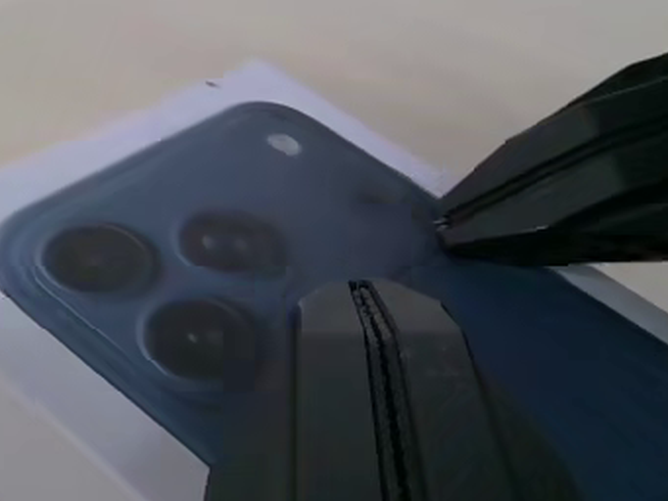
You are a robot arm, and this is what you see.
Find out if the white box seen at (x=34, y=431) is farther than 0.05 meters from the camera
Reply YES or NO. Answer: YES
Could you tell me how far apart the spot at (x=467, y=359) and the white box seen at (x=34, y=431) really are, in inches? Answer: Just about 2.1 inches.
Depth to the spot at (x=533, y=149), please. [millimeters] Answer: That's 131 millimeters.
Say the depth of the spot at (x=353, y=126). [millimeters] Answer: The spot at (x=353, y=126) sits about 162 millimeters away.
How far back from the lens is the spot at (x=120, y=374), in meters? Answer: Approximately 0.098 meters.
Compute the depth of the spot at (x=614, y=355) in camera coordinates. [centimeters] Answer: The depth is 13.7 centimeters.
